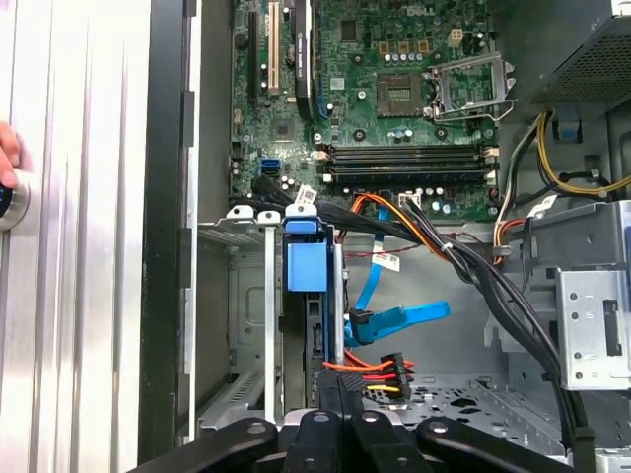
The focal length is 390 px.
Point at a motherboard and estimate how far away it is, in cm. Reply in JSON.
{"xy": [349, 91], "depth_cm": 36.8}
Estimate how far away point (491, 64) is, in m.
0.356
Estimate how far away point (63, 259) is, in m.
0.387
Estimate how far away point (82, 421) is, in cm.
37.2
